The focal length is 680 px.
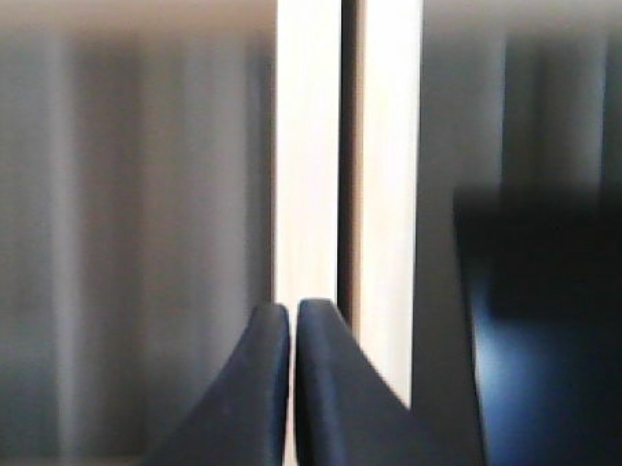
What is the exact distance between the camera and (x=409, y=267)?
0.209 metres

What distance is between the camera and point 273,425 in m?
0.078

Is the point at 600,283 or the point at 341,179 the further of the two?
the point at 600,283

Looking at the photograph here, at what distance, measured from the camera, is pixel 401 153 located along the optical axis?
8.09 inches

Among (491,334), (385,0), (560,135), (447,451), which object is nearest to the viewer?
(447,451)

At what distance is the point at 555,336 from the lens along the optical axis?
1.570ft

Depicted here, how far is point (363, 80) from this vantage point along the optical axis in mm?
217

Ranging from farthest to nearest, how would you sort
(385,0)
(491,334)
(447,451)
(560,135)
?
(560,135), (491,334), (385,0), (447,451)

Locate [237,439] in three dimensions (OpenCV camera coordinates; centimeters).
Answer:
(-0.8, 2.2, 7.3)

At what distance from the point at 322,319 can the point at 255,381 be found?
0.021 metres

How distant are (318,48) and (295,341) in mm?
142

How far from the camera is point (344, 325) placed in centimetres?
10.4

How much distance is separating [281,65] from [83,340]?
0.405 m

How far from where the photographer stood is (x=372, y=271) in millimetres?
218

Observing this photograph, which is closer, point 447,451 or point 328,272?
point 447,451

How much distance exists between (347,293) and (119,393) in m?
0.395

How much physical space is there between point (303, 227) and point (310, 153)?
0.082 ft

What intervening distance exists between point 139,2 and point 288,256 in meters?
0.177

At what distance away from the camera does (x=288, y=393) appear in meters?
0.091

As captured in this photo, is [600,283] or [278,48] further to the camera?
[600,283]

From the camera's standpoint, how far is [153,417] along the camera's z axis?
1.886 feet

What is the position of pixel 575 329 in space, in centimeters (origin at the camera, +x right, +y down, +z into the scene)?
(18.2, 6.6, 48.2)

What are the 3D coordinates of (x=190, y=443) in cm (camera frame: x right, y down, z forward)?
(-1.3, 2.2, 7.3)
